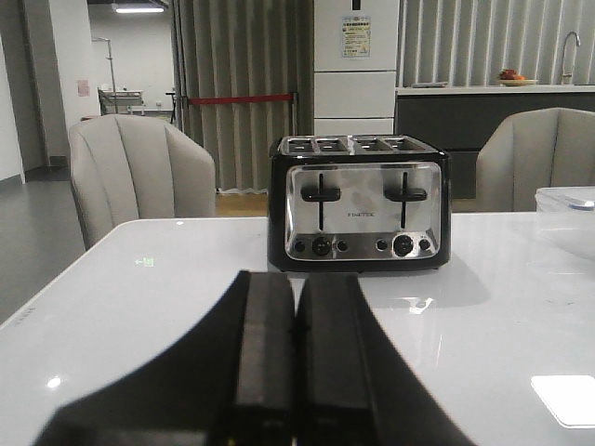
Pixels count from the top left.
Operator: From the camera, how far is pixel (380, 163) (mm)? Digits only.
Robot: 613
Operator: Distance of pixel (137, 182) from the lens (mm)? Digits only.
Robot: 1617
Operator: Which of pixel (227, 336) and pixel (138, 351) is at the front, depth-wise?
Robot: pixel (227, 336)
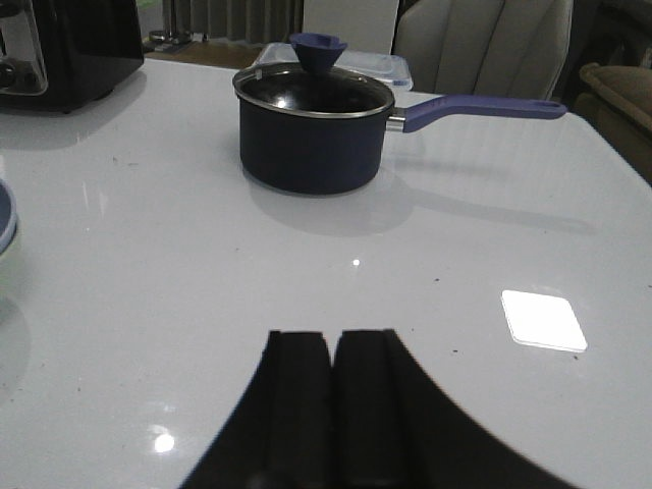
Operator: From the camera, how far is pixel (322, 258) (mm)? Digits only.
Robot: 437
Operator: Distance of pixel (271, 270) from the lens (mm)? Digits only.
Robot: 415
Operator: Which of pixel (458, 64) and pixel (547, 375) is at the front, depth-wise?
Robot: pixel (547, 375)
